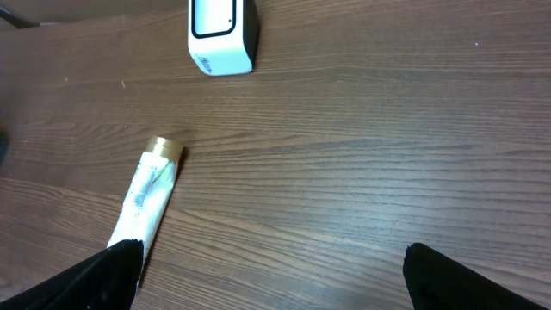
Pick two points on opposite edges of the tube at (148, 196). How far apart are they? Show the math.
Actual size ~ 5.6 cm
Edges: (129, 189), (166, 203)
Size in the image = sqrt((166 - 129)**2 + (203 - 189)**2) = 40 px
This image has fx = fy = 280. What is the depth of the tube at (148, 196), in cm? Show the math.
Depth = focal length * actual size / size in the image = 280 * 5.6 / 40 = 39.2 cm
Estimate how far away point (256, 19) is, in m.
0.438
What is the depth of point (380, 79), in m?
0.359
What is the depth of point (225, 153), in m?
0.400
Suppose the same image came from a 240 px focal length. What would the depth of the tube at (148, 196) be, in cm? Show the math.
Depth = focal length * actual size / size in the image = 240 * 5.6 / 40 = 33.6 cm
